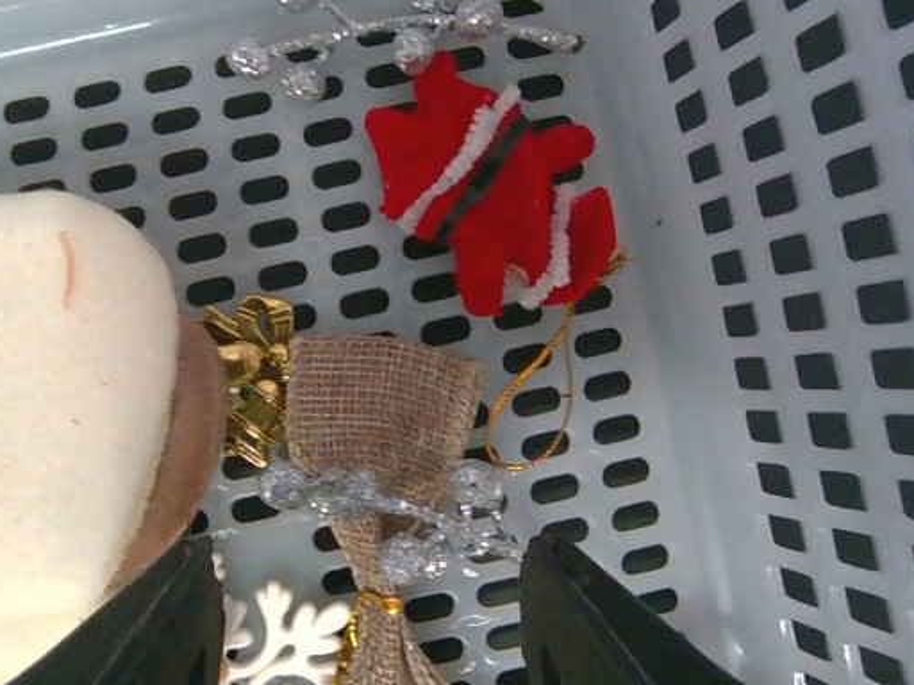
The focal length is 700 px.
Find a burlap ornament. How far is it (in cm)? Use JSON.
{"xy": [379, 418], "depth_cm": 13.7}
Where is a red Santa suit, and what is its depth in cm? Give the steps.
Position in the image: (497, 193)
Opposite edges: (414, 89), (590, 291)
Span in the image = sqrt((590 - 414)**2 + (291 - 89)**2) = 268 px
True span ~ 5.5 cm
Distance from the camera = focal length * true span / span in the image = 700 * 5.5 / 268 = 14.4 cm
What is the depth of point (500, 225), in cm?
13.5
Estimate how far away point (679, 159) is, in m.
0.14
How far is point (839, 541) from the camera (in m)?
0.12
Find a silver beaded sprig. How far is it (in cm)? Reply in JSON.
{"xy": [379, 22], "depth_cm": 14.6}
